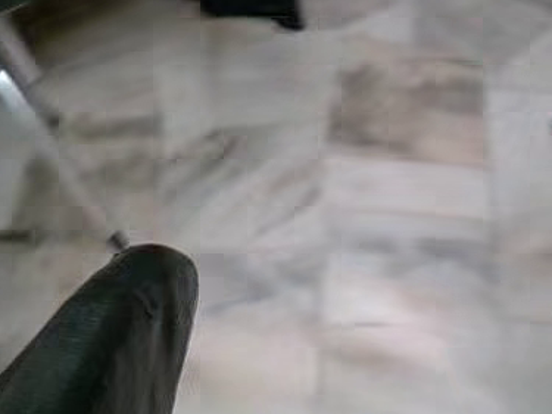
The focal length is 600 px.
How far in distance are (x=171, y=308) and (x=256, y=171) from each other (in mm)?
1012

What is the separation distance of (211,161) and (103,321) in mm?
1078

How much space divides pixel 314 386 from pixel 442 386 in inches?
7.12

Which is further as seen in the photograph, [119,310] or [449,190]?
[449,190]

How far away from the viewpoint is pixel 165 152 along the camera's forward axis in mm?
1184

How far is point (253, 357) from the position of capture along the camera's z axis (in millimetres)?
880

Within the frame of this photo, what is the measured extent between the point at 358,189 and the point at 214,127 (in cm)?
34.1

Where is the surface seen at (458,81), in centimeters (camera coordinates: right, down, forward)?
(35.4, -24.3, 112.9)

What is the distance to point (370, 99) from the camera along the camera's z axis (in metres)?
1.15

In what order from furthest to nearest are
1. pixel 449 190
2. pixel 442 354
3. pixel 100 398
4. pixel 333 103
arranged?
pixel 333 103 → pixel 449 190 → pixel 442 354 → pixel 100 398

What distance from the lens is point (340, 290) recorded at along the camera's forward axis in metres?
0.91

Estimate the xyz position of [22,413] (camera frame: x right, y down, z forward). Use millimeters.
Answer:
(-24, 20, 60)

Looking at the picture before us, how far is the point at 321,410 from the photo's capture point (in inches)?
32.21

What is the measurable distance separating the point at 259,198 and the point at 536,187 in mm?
470

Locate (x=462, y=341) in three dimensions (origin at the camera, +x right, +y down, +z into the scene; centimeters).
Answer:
(27.0, 19.4, 82.9)

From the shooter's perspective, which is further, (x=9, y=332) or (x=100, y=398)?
(x=9, y=332)

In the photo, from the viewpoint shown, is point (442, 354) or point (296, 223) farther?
point (296, 223)

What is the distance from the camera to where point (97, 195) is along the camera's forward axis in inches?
45.38

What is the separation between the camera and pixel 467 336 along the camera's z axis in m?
0.83

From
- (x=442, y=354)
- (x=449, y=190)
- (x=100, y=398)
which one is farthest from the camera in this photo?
(x=449, y=190)

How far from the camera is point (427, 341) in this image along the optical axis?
83.9 centimetres

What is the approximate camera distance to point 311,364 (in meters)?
0.86

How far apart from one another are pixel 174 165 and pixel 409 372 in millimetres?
593
